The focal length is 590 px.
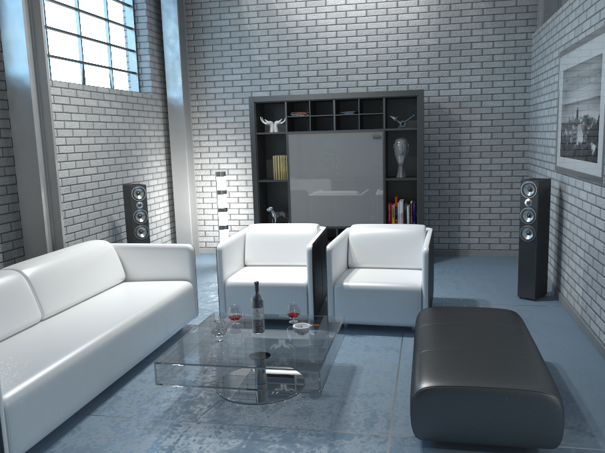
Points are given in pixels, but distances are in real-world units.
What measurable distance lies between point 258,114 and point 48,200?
277cm

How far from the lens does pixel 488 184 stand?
22.4 ft

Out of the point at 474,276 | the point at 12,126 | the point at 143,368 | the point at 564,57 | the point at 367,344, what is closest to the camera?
the point at 143,368

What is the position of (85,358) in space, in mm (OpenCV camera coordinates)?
(-1157, 704, 3174)

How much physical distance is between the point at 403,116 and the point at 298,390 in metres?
4.38

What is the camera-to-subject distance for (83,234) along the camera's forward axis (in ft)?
18.4

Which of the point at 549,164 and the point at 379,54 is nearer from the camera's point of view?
the point at 549,164

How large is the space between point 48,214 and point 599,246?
4.09 metres

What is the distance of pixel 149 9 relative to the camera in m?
6.92

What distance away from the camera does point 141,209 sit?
5743 mm

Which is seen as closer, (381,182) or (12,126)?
(12,126)

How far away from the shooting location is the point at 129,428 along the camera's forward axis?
3.07 m

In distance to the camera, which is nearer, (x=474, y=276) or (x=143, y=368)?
(x=143, y=368)

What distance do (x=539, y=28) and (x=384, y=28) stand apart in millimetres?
1695

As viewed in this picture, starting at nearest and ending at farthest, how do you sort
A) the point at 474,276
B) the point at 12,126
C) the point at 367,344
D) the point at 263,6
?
the point at 367,344, the point at 12,126, the point at 474,276, the point at 263,6

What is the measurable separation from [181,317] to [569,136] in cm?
333

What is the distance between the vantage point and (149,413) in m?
3.22

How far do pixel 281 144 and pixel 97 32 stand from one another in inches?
90.9

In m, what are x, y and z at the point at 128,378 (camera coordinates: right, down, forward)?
(-1.09, 0.95, 3.72)

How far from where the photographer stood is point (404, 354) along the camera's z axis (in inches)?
156

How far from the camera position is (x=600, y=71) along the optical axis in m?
3.84

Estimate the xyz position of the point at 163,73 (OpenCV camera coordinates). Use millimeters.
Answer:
(-1696, -1872, 7286)

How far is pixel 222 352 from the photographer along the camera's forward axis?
326 centimetres
